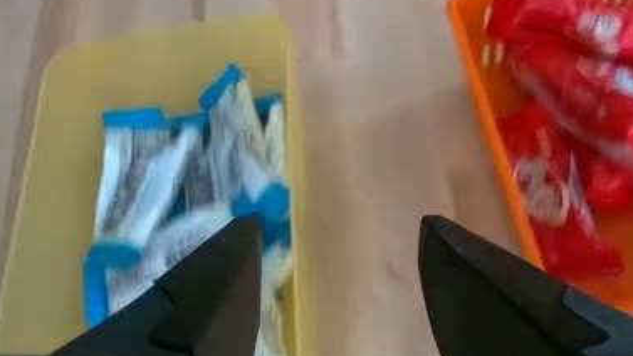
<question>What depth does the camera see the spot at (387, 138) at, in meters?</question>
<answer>roughly 0.293 meters</answer>
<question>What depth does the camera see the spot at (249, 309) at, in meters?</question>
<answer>roughly 0.091 meters</answer>
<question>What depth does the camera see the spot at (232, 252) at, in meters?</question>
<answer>roughly 0.087 meters</answer>
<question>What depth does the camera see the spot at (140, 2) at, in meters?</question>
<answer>roughly 0.364 meters</answer>
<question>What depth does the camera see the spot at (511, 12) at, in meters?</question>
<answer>roughly 0.244 meters</answer>
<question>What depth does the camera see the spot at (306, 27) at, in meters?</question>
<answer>roughly 0.330 meters</answer>
